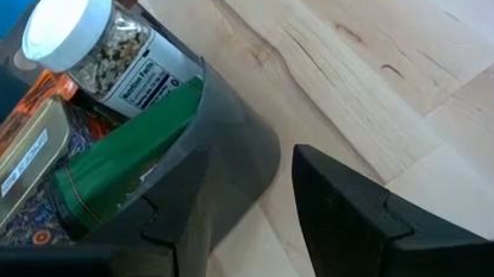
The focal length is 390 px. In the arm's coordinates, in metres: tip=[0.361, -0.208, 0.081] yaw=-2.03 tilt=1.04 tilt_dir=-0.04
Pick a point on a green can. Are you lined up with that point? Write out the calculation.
Green can: pixel (124, 157)
Spot straight below the gripper: (357, 228)
Error right in the image ≈ -0.064 m
Error up in the image ≈ 0.021 m
Image right, in the arm's axes = (cos(yaw), sin(yaw)) = (cos(-2.03), sin(-2.03)) = (-0.443, -0.896)
Image up, in the arm's axes = (-sin(yaw), cos(yaw)) = (0.896, -0.443)
Move = error right × image right + error up × image up = -0.064 × (-0.443, -0.896) + 0.021 × (0.896, -0.443) = (0.047, 0.048) m
Target = tip + move = (0.361, -0.208) + (0.047, 0.048) = (0.408, -0.160) m
Distance to move = √(0.047² + 0.048²) = 0.067 m
Lined up (within 0.02 m)? 0.067 ≥ 0.02, so no
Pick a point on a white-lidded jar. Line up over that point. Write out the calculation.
White-lidded jar: pixel (70, 14)
Spot straight below the gripper: (357, 228)
Error right in the image ≈ -0.070 m
Error up in the image ≈ 0.074 m
Image right, in the arm's axes = (cos(yaw), sin(yaw)) = (cos(-2.03), sin(-2.03)) = (-0.443, -0.896)
Image up, in the arm's axes = (-sin(yaw), cos(yaw)) = (0.896, -0.443)
Move = error right × image right + error up × image up = -0.070 × (-0.443, -0.896) + 0.074 × (0.896, -0.443) = (0.097, 0.030) m
Target = tip + move = (0.361, -0.208) + (0.097, 0.030) = (0.458, -0.178) m
Distance to move = √(0.097² + 0.030²) = 0.102 m
Lined up before the move (within 0.02 m)? 0.102 ≥ 0.02, so no
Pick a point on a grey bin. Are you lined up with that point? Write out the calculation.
Grey bin: pixel (237, 146)
Spot straight below the gripper: (357, 228)
Error right in the image ≈ -0.031 m
Error up in the image ≈ 0.029 m
Image right, in the arm's axes = (cos(yaw), sin(yaw)) = (cos(-2.03), sin(-2.03)) = (-0.443, -0.896)
Image up, in the arm's axes = (-sin(yaw), cos(yaw)) = (0.896, -0.443)
Move = error right × image right + error up × image up = -0.031 × (-0.443, -0.896) + 0.029 × (0.896, -0.443) = (0.040, 0.015) m
Target = tip + move = (0.361, -0.208) + (0.040, 0.015) = (0.401, -0.193) m
Distance to move = √(0.040² + 0.015²) = 0.043 m
Lined up (within 0.02 m)? 0.043 ≥ 0.02, so no
